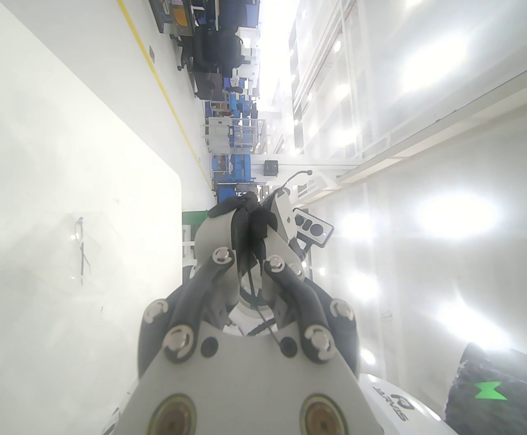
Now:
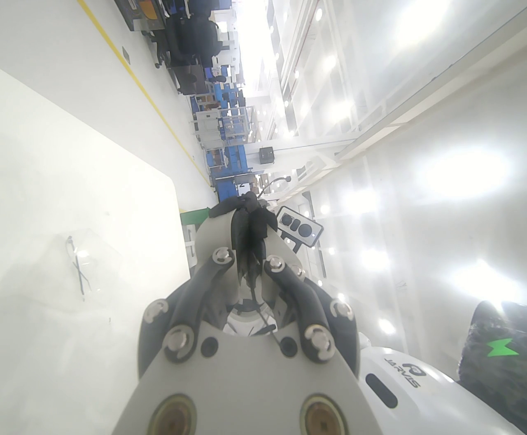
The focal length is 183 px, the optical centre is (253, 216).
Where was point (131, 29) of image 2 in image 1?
[161, 31]
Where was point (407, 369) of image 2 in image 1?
[396, 400]
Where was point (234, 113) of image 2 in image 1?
[246, 123]
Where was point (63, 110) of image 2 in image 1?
[95, 95]
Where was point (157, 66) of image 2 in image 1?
[179, 68]
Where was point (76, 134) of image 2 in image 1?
[103, 120]
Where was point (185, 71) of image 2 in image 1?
[205, 77]
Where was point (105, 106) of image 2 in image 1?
[123, 97]
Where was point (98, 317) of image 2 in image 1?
[92, 304]
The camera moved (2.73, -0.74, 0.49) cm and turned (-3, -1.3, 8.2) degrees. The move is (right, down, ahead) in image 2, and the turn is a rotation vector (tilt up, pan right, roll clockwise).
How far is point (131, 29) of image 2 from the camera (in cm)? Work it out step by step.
Same point in image 1: (161, 31)
Lens distortion: small
Corrected for the turn = (161, 31) rotated by (3, 1.3, -8.2) degrees = (134, 29)
Disparity in x = 134 - 131 = 3 px, too small to triangulate
Depth: about 208.4 cm
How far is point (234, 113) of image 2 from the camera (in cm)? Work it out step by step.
Same point in image 1: (246, 123)
Lens distortion: small
Corrected for the turn = (246, 123) rotated by (3, 1.3, -8.2) degrees = (236, 113)
Disparity in x = 236 - 234 = 2 px, too small to triangulate
Depth: about 510.1 cm
